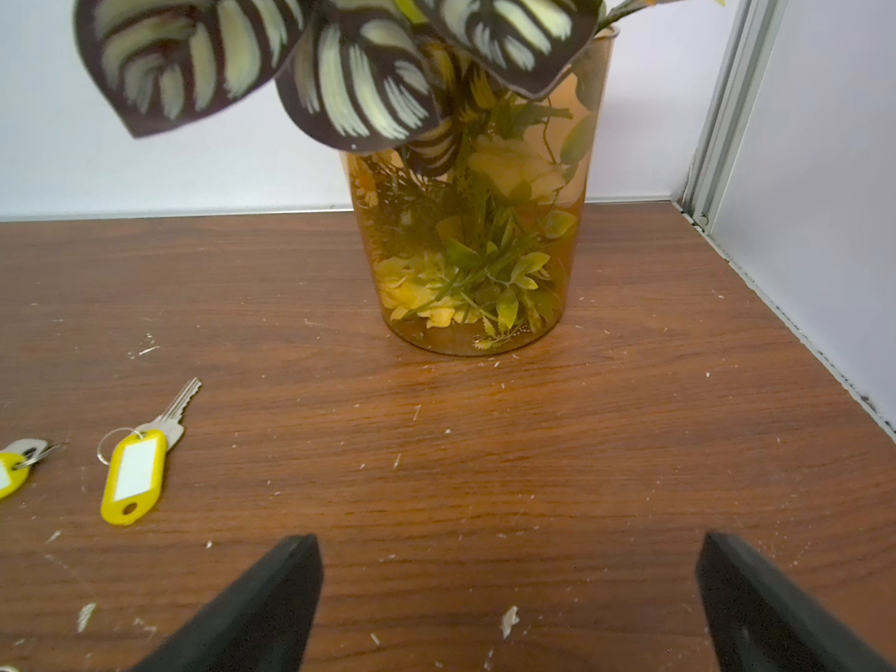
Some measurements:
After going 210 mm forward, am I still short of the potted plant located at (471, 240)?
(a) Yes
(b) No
(b)
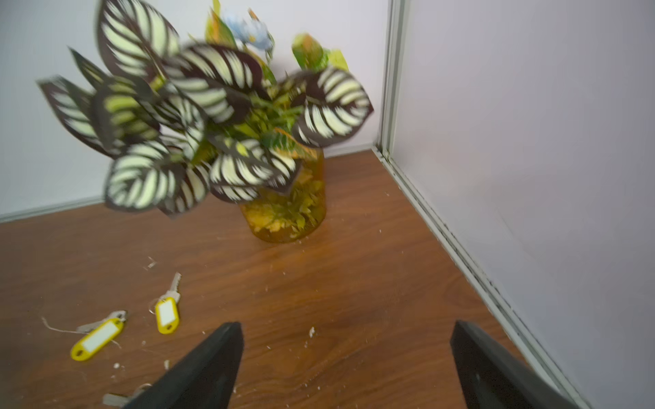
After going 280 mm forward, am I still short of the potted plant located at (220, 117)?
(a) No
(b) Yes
(a)
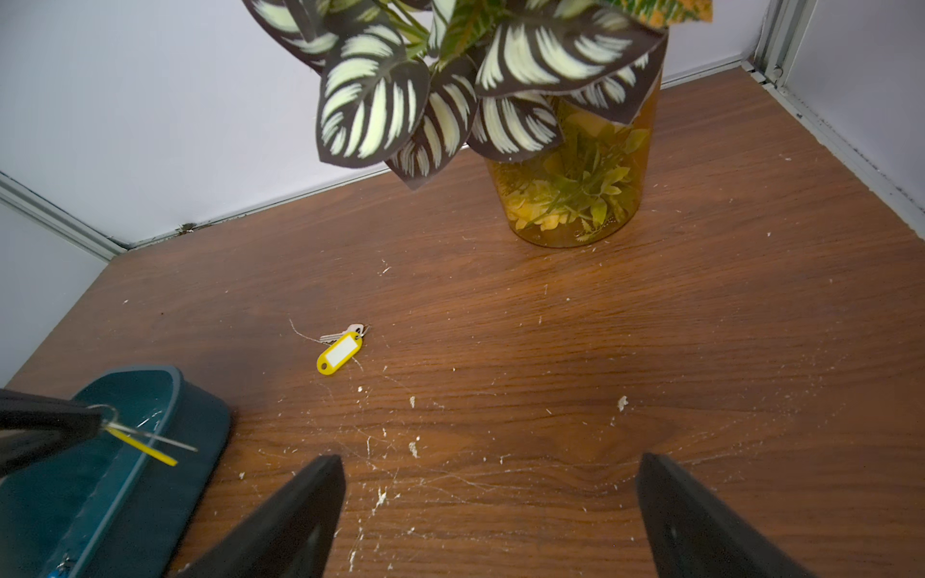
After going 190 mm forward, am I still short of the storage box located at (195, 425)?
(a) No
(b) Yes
(a)
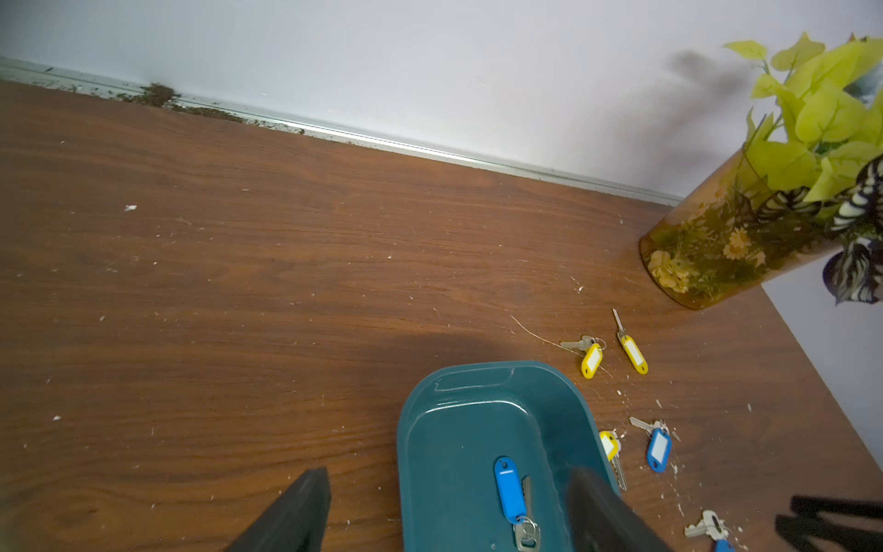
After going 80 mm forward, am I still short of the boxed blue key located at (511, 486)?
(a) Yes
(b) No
(a)
